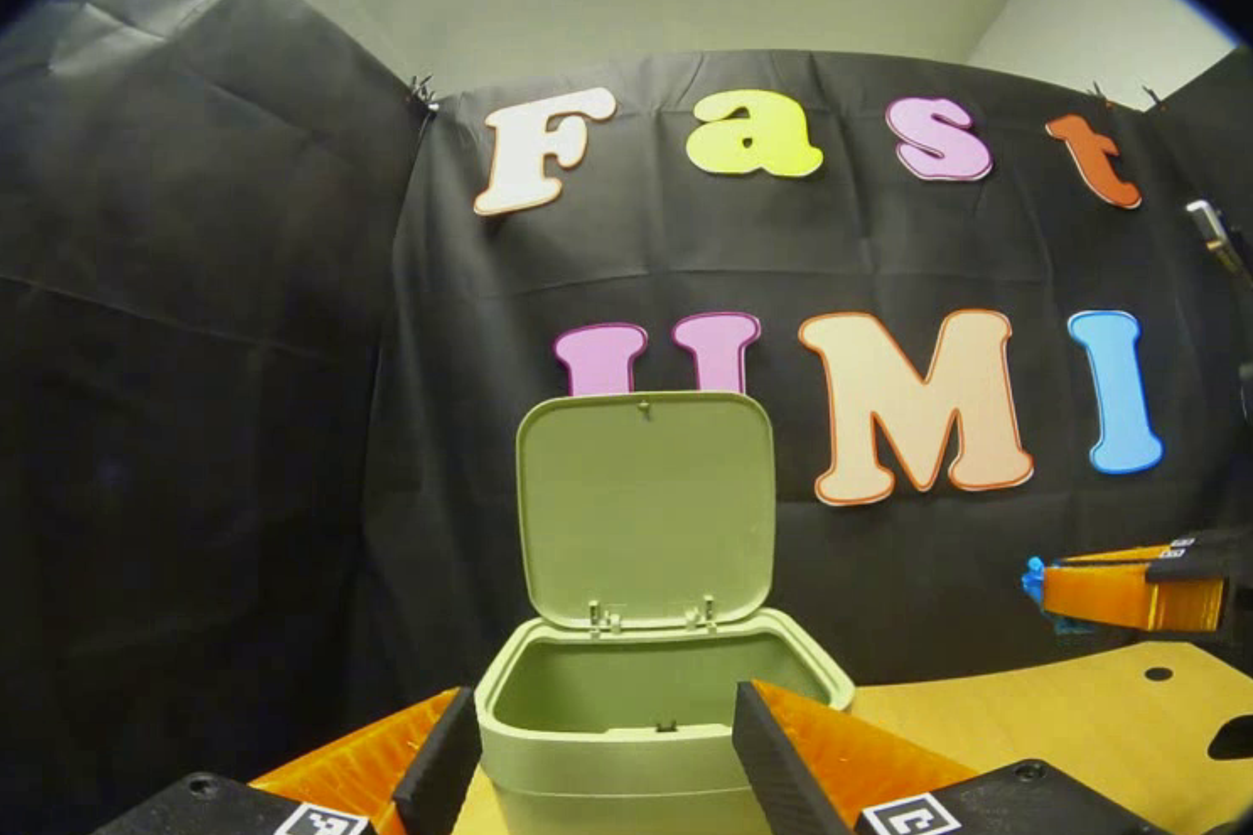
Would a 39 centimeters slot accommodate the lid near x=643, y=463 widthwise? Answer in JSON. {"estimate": true}
